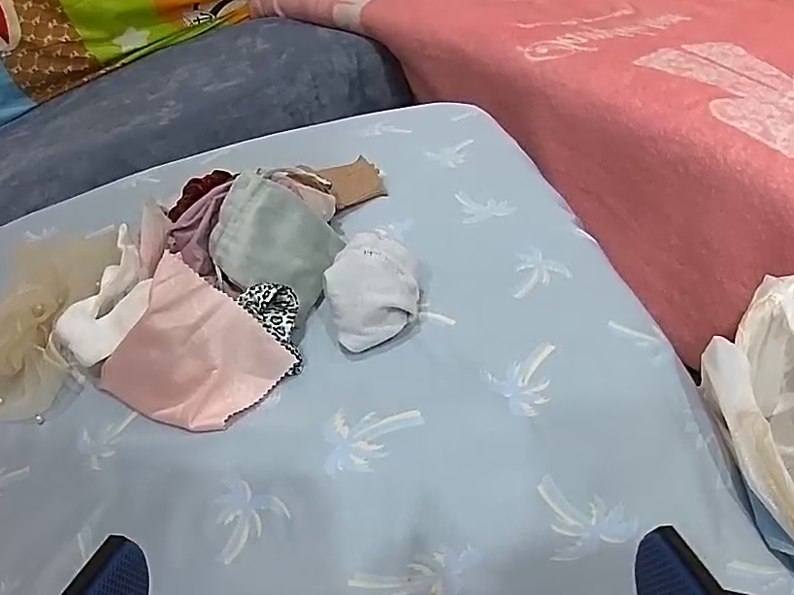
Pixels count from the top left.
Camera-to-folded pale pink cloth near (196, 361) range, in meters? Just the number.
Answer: 0.335
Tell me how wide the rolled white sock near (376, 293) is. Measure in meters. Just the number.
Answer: 0.058
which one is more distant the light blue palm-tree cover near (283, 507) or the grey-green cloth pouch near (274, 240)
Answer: grey-green cloth pouch
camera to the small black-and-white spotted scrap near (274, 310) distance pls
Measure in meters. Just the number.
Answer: 0.362
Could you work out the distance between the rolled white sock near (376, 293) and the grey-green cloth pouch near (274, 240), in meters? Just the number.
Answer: 0.090
